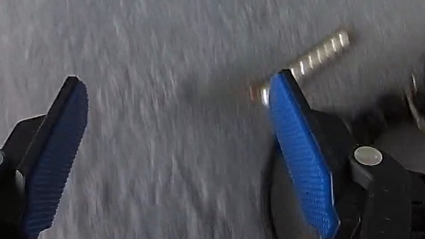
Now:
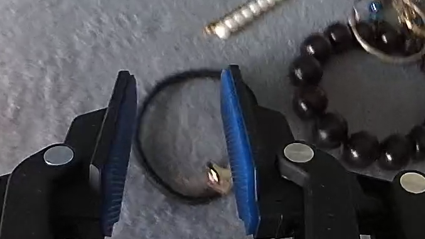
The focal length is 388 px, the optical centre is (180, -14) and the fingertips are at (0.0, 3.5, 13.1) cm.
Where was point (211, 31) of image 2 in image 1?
[256, 96]
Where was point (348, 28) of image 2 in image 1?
[403, 99]
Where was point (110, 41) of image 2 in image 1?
[139, 103]
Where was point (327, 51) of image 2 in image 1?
[380, 126]
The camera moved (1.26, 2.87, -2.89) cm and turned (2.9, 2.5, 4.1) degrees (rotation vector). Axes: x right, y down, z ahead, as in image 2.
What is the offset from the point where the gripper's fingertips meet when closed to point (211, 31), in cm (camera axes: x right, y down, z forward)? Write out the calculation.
Same point in image 1: (256, 96)
Lens distortion: small
Corrected for the turn = (256, 96) rotated by (-2.9, -2.5, -4.1) degrees = (248, 111)
Parallax in y = 111 - 31 = 80 px
Pixels from centre = 111 - (-14) = 125 px
Depth = (focal length * move down - pixels from centre * move ahead) / parallax = (388 * 2.87 - 125 * (-2.89)) / 80 = (1113.56 - (-361.25)) / 80 = 1474.81 / 80 = 18.4 cm
Right of the camera = (x - centre x) * depth / focal length = (211 - 180) * 18.4 / 388 = 1.5 cm
Down from the camera = (y - centre y) * depth / focal length = (31 - (-14)) * 18.4 / 388 = 2.1 cm
Offset = (right, down, depth) - fingertips = (1.5, 2.1, 18.4) - (0.0, 3.5, 13.1) = (1.5, -1.4, 5.3) cm
Between the fingers? no
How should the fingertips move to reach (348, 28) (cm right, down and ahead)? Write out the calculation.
Same point in image 1: (403, 99)
Lens distortion: too large to triangulate
Depth ~ 17.1 cm
Right of the camera ~ 8.0 cm
Down from the camera ~ 2.0 cm
Offset = (right, down, depth) - fingertips = (8.0, 2.0, 17.1) - (0.0, 3.5, 13.1) = (8.0, -1.5, 4.0) cm
Between the fingers? no
